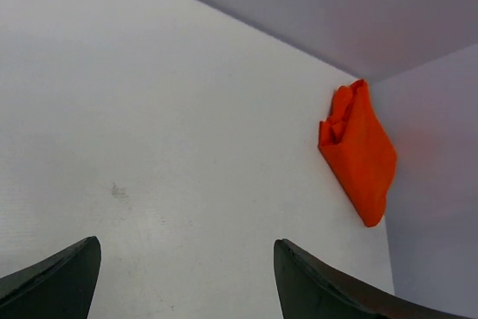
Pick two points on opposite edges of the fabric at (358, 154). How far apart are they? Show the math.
Physical span ≈ 24.8 cm
Endpoints: (334, 95), (383, 213)
Apparent span = √((383 − 334)² + (213 − 95)²) = 128 px
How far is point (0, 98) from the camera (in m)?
0.288
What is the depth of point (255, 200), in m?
0.474
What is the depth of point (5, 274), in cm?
27.4
